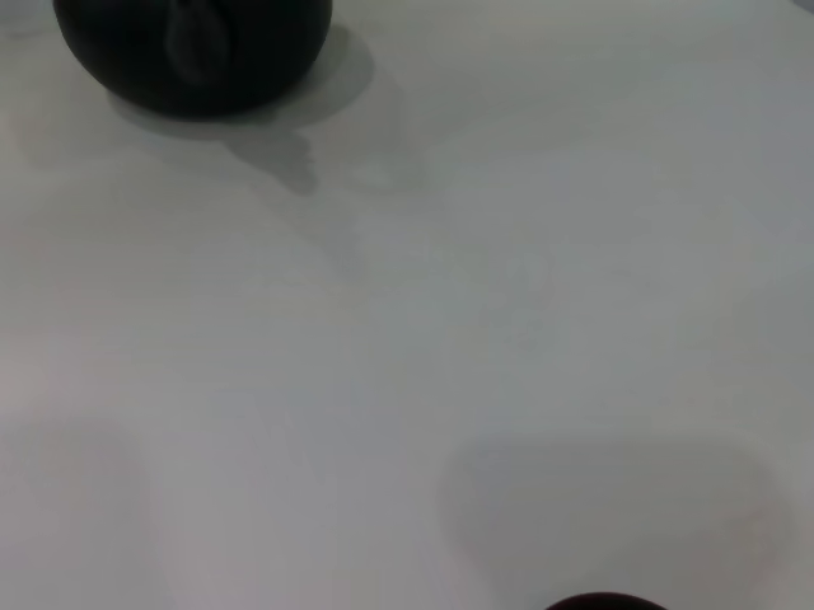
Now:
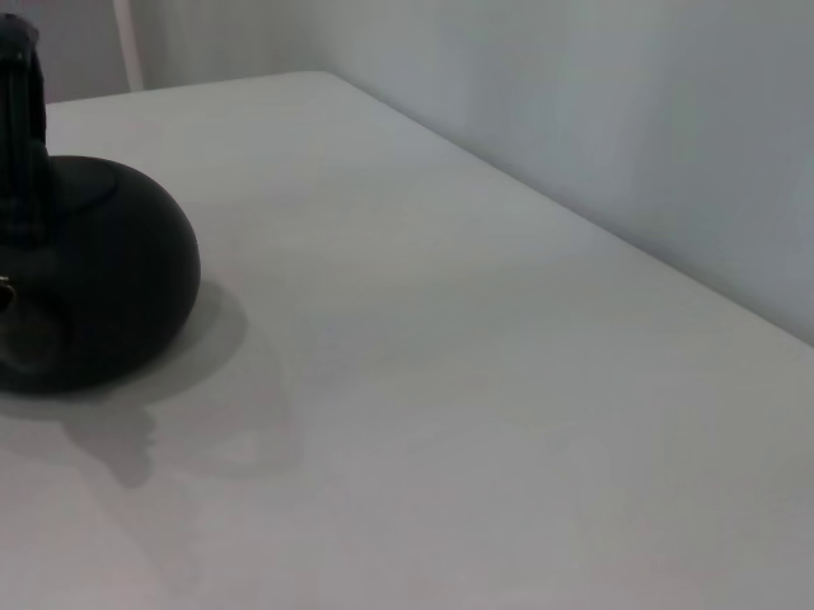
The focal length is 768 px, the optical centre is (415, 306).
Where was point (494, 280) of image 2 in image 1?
[635, 28]
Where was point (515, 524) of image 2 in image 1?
[643, 242]
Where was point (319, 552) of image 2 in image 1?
[458, 253]
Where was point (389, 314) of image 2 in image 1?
[525, 57]
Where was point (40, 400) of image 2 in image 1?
[199, 118]
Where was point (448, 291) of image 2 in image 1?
[586, 37]
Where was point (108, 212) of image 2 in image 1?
out of view
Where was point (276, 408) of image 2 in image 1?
[415, 136]
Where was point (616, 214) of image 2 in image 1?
out of view
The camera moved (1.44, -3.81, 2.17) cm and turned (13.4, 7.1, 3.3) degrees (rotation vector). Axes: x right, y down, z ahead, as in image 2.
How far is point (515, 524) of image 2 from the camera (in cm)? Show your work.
Match in image 1: (643, 242)
Lens distortion: small
Corrected for the turn = (643, 242) rotated by (-13.4, -7.1, -3.3) degrees = (545, 412)
Parallax in y = 412 - 524 = -112 px
Pixels from centre = 412 - 306 = 106 px
Depth = (focal length · move down - pixels from centre · move ahead) / parallax = (768 · (-3.81) - 106 · 2.17) / (-112) = (-2926.08 - 230.02) / (-112) = -3156.1 / (-112) = 28.2 cm
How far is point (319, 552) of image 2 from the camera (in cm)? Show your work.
Match in image 1: (458, 253)
Lens distortion: small
Corrected for the turn = (458, 253) rotated by (-13.4, -7.1, -3.3) degrees = (364, 434)
Parallax in y = 434 - 552 = -118 px
Pixels from centre = 434 - 306 = 128 px
Depth = (focal length · move down - pixels from centre · move ahead) / parallax = (768 · (-3.81) - 128 · 2.17) / (-118) = (-2926.08 - 277.76) / (-118) = -3203.84 / (-118) = 27.2 cm
